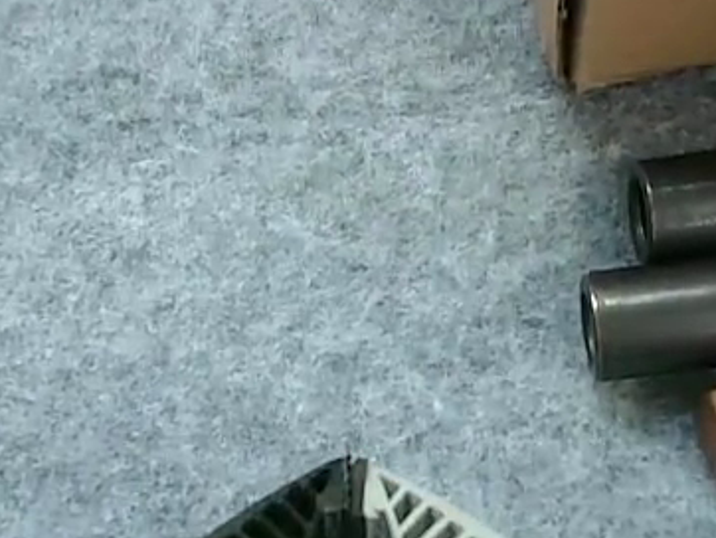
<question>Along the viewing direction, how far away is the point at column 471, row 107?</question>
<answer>about 15.7 centimetres</answer>
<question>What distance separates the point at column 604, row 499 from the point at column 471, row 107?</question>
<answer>about 7.0 centimetres</answer>
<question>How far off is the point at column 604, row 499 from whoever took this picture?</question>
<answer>about 13.8 centimetres</answer>
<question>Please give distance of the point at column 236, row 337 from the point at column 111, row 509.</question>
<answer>about 3.5 centimetres</answer>
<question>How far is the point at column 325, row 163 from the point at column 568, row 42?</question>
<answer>about 4.5 centimetres</answer>
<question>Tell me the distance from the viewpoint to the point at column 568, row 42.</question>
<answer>about 14.2 centimetres</answer>
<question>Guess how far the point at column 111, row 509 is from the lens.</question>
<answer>about 14.7 centimetres</answer>
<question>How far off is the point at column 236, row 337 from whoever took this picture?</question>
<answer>about 15.2 centimetres</answer>
